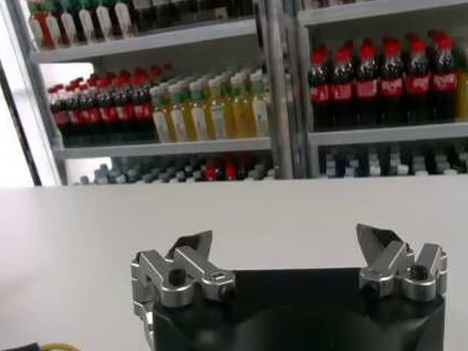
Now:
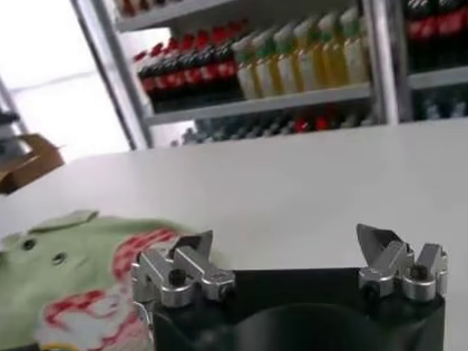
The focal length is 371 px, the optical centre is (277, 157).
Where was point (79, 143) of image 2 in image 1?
out of view
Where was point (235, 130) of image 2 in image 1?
[148, 170]
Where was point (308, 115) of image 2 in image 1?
[219, 161]
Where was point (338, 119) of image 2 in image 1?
[248, 167]
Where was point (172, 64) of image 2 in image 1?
[88, 100]
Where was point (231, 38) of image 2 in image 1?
[149, 82]
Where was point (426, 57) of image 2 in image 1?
[322, 118]
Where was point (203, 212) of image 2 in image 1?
[74, 253]
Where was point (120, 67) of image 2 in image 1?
[37, 96]
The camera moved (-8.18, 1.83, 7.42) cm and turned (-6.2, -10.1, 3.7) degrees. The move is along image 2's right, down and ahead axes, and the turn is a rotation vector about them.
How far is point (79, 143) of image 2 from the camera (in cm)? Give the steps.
Same point in image 1: out of view, so can't triangulate
Depth by eye ≈ 269.7 cm
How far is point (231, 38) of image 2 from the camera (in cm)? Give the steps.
Same point in image 1: (149, 82)
Lens distortion: small
Without the rotation = (149, 82) rotated by (6.2, 10.1, -3.7) degrees = (211, 50)
Shift in x = 211 - 231 = -20 px
Pixels from centre = 211 - 277 = -66 px
Depth = (focal length * move right - pixels from centre * move ahead) / shift = (371 * (-8.18) - (-66) * 7.42) / (-20) = (-3034.78 - (-489.72)) / (-20) = -2545.06 / (-20) = 127.3 cm
